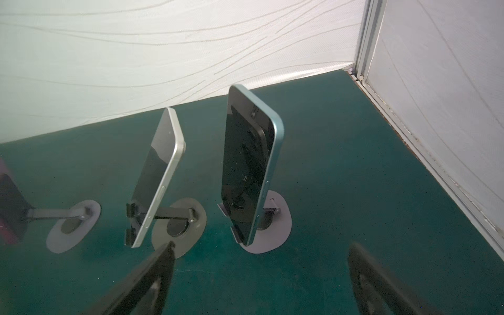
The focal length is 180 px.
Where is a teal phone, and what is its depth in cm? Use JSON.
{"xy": [254, 125], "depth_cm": 15.0}
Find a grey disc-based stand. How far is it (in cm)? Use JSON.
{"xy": [270, 237], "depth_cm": 24.8}
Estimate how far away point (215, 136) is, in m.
0.399
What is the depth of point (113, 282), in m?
0.245
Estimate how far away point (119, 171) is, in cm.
38.1
